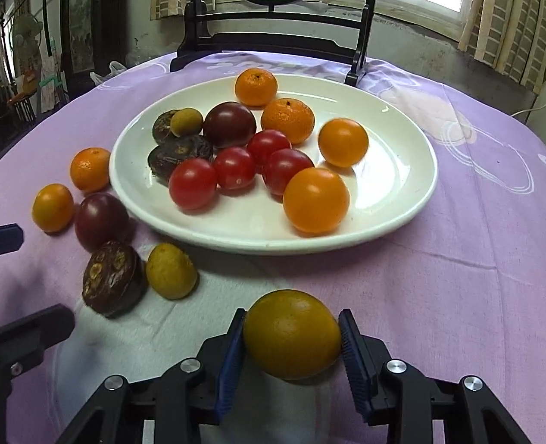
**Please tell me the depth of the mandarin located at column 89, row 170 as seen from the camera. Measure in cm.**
17.7cm.

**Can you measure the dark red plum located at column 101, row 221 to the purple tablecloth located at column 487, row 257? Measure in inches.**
10.4in.

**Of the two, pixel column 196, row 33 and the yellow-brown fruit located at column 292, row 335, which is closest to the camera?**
The yellow-brown fruit located at column 292, row 335.

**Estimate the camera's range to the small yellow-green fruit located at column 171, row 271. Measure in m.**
0.122m.

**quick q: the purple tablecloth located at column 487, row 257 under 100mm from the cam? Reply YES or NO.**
NO.

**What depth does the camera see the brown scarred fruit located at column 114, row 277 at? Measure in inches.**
4.5in.

